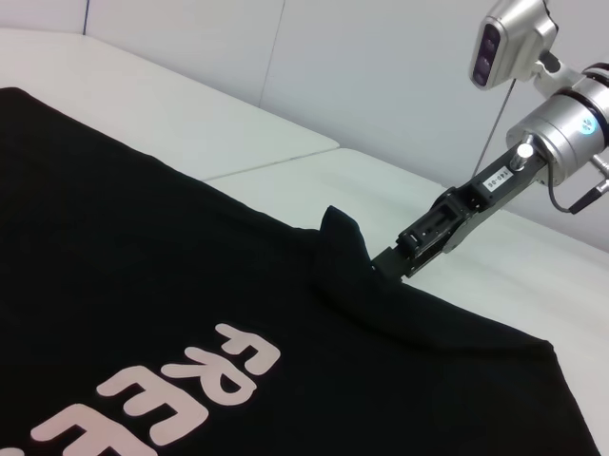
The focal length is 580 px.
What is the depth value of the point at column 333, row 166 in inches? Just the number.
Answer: 31.8
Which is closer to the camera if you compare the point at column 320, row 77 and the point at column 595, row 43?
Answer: point at column 595, row 43
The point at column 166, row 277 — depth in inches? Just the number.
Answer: 16.1
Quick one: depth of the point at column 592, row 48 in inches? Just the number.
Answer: 30.1
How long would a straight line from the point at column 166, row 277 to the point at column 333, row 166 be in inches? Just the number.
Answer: 17.4
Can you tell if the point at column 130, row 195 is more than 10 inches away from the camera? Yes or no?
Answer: yes
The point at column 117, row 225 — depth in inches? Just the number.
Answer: 18.0
